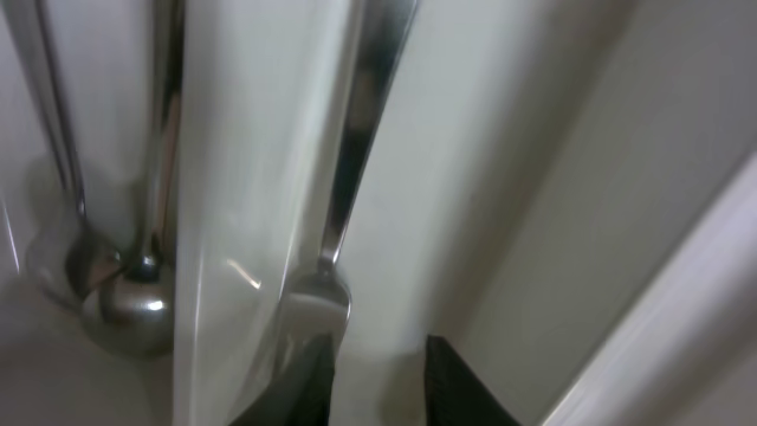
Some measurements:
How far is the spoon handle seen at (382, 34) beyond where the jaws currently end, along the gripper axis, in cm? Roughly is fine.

4 cm in the pointing direction.

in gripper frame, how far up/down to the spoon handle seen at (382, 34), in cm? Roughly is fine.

Shift 7 cm up.

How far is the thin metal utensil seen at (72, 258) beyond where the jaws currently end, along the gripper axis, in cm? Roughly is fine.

4 cm in the pointing direction.

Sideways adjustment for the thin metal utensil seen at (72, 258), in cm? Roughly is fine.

11 cm to the left or so.

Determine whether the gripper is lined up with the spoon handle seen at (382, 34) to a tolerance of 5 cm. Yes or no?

No

